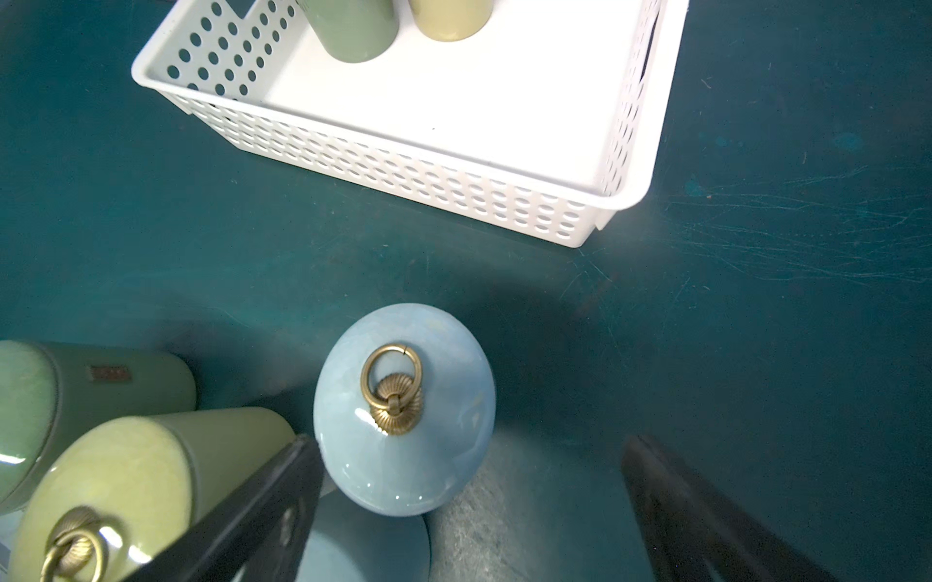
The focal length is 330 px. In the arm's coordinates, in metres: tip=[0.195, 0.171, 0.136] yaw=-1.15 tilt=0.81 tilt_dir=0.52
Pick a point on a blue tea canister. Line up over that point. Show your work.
Blue tea canister: pixel (406, 384)
Spot straight below the gripper: (479, 443)
Gap right in the image ~ -0.030 m
Gap up in the image ~ 0.022 m
Image right, in the arm's axes = (cos(yaw), sin(yaw)) = (cos(-1.15), sin(-1.15)) = (0.408, -0.913)
Image up, in the arm's axes = (-sin(yaw), cos(yaw)) = (0.913, 0.408)
Move = gap right * image right + gap up * image up = -0.030 * (0.408, -0.913) + 0.022 * (0.913, 0.408) = (0.008, 0.036) m
Target = tip + move = (0.195, 0.171) + (0.008, 0.036) = (0.203, 0.207) m
Length of the move = sqrt(0.008**2 + 0.036**2) = 0.037 m
Lined up before moving (within 0.02 m)? 0.037 >= 0.02, so no
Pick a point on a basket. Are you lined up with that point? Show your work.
Basket: pixel (506, 126)
Spot straight below the gripper: (479, 443)
Gap right in the image ~ 0.019 m
Gap up in the image ~ 0.226 m
Image right, in the arm's axes = (cos(yaw), sin(yaw)) = (cos(-1.15), sin(-1.15)) = (0.408, -0.913)
Image up, in the arm's axes = (-sin(yaw), cos(yaw)) = (0.913, 0.408)
Move = gap right * image right + gap up * image up = 0.019 * (0.408, -0.913) + 0.226 * (0.913, 0.408) = (0.214, 0.075) m
Target = tip + move = (0.195, 0.171) + (0.214, 0.075) = (0.409, 0.246) m
Length of the move = sqrt(0.214**2 + 0.075**2) = 0.227 m
Lined up (within 0.02 m)? 0.227 >= 0.02, so no
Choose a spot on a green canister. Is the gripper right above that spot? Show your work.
Green canister: pixel (354, 27)
Spot straight below the gripper: (479, 443)
Gap right in the image ~ -0.109 m
Gap up in the image ~ 0.299 m
Image right, in the arm's axes = (cos(yaw), sin(yaw)) = (cos(-1.15), sin(-1.15)) = (0.408, -0.913)
Image up, in the arm's axes = (-sin(yaw), cos(yaw)) = (0.913, 0.408)
Move = gap right * image right + gap up * image up = -0.109 * (0.408, -0.913) + 0.299 * (0.913, 0.408) = (0.229, 0.222) m
Target = tip + move = (0.195, 0.171) + (0.229, 0.222) = (0.424, 0.393) m
Length of the move = sqrt(0.229**2 + 0.222**2) = 0.319 m
Lined up (within 0.02 m)? 0.319 >= 0.02, so no
